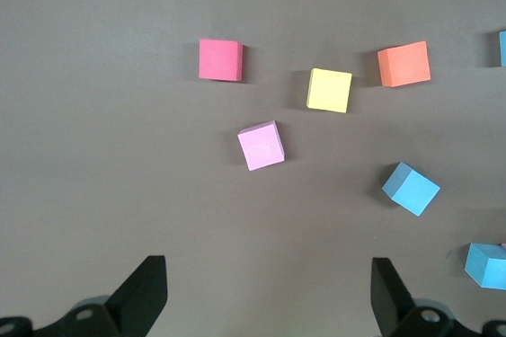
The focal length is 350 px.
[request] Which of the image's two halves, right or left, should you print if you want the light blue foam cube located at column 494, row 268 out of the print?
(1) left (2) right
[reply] (1) left
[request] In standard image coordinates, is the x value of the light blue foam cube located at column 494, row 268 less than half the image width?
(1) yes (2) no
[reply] (2) no
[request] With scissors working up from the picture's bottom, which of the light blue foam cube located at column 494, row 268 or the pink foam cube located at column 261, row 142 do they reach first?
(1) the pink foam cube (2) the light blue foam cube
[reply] (2) the light blue foam cube
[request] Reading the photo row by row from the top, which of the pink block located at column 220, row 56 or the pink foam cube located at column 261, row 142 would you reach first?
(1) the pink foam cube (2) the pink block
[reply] (2) the pink block
